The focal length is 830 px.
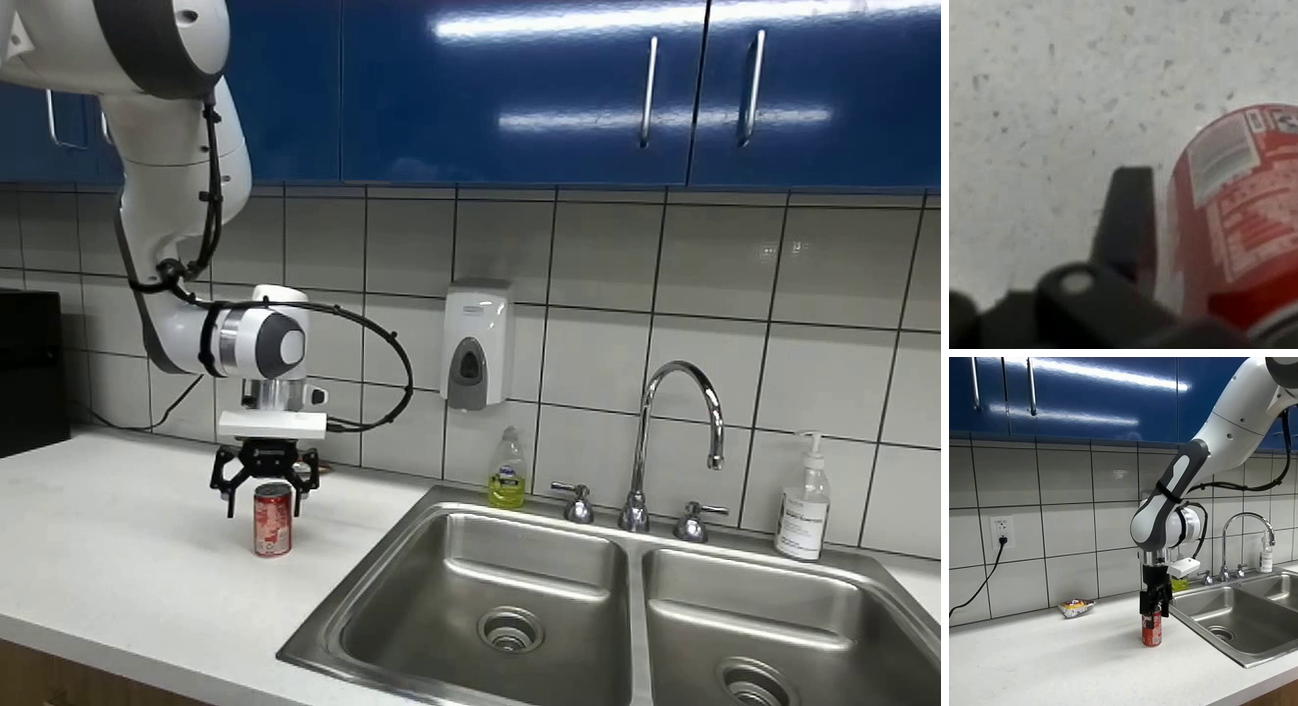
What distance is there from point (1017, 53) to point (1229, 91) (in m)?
0.057

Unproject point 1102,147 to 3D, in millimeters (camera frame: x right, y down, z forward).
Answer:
(-5, -8, 231)

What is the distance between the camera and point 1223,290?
147 mm

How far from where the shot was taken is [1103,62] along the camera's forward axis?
0.222m

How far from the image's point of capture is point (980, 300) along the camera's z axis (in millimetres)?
248

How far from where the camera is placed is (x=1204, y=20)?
0.712 ft

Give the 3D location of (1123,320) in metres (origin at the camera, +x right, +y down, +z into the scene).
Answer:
(0.000, 0.018, 0.105)

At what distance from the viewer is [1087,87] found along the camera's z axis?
0.737 feet

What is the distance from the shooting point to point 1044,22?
0.718 ft

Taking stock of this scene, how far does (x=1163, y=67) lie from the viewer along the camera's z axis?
0.222 meters

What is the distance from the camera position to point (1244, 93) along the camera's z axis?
22.4cm

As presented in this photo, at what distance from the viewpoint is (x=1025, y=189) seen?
0.773 feet

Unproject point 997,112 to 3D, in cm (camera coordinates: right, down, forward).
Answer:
(-3.3, -1.7, 22.8)
